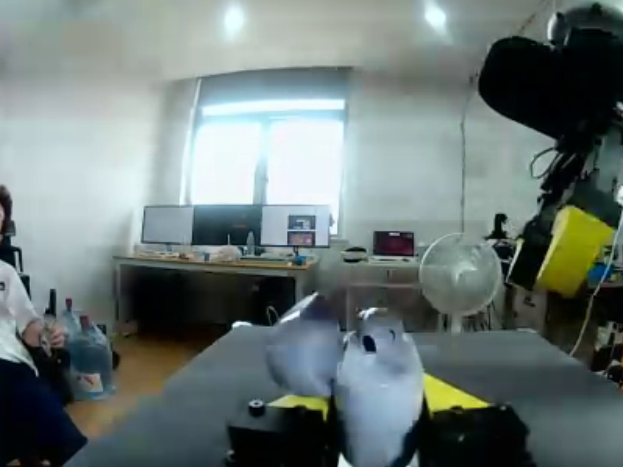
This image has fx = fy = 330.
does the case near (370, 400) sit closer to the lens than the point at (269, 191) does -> yes
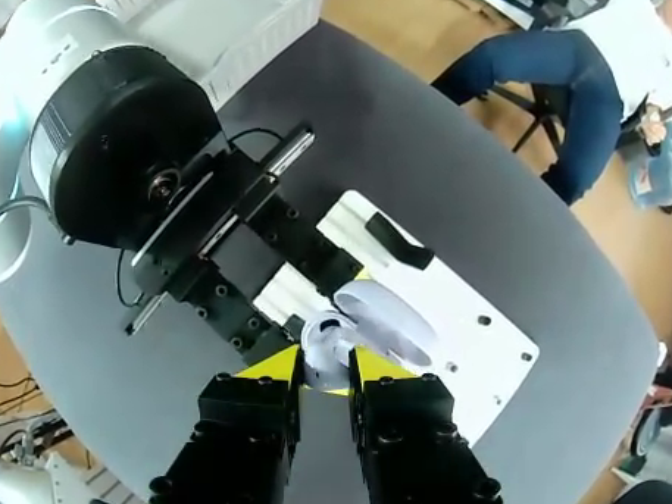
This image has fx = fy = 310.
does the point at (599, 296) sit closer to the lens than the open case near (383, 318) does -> no
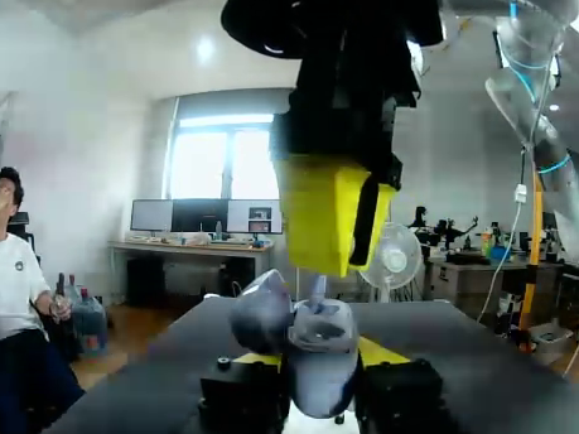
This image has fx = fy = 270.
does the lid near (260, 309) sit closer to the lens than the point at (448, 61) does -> yes
